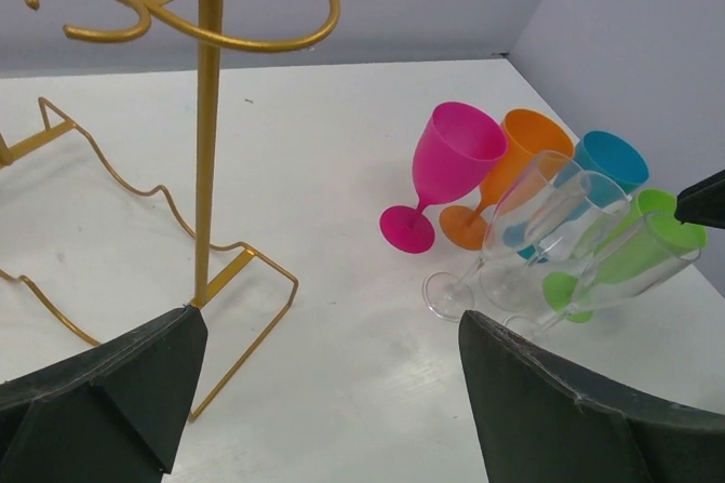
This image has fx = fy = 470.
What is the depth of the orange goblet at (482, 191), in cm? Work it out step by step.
Real size ≈ 18.2 cm
Edges: (443, 231), (553, 121)
Size in the image = √((553 - 443)² + (231 - 121)²) = 156 px
Depth = focal length · real size / size in the image = 470 · 18.2 / 156 = 54.8 cm
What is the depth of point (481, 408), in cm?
12.1
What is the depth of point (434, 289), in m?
0.55
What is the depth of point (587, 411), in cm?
6.9
